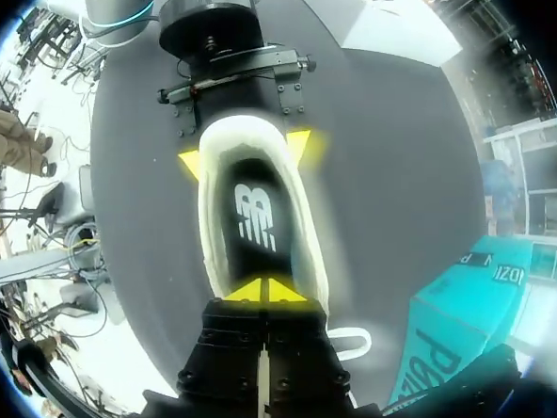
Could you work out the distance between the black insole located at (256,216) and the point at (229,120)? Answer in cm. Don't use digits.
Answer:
nine centimetres
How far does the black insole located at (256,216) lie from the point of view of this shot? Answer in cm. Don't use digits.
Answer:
seventeen centimetres
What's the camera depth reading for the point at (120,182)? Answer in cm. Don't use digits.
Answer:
eighteen centimetres
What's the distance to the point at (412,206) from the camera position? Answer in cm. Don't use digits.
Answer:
twenty-three centimetres
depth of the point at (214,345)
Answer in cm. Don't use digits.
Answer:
six centimetres
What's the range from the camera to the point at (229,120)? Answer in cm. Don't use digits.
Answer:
nine centimetres
